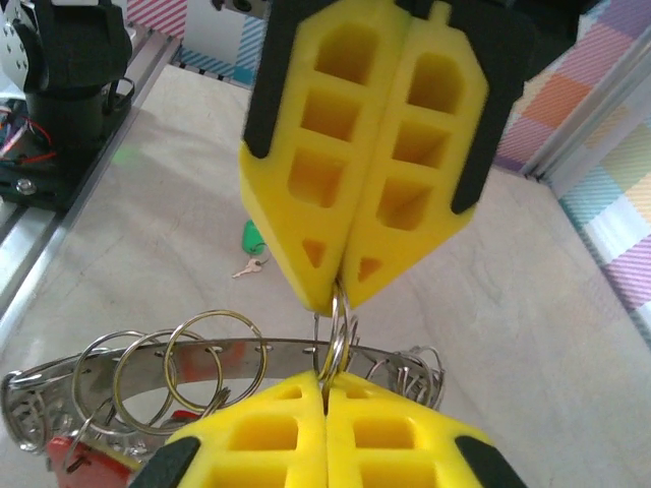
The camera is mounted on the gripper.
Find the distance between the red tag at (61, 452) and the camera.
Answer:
roughly 13cm
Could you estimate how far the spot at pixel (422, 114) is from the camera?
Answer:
roughly 8cm
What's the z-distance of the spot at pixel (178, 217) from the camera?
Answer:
roughly 40cm
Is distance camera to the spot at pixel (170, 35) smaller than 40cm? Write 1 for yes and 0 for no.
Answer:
0
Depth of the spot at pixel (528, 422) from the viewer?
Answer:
roughly 38cm
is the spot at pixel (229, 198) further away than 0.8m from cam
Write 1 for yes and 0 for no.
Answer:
0
